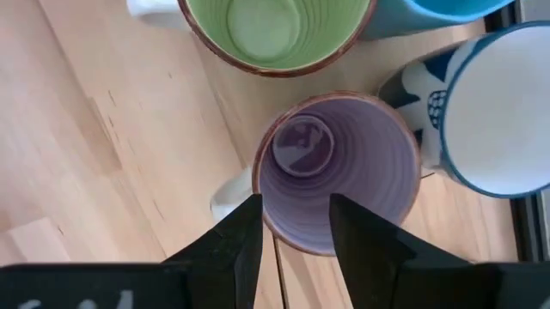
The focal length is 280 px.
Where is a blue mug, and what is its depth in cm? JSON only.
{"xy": [467, 94], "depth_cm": 13.1}
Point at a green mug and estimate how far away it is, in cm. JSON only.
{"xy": [278, 38], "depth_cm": 22.4}
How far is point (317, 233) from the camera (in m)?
0.150
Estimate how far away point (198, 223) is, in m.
0.294
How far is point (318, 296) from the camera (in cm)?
32.9
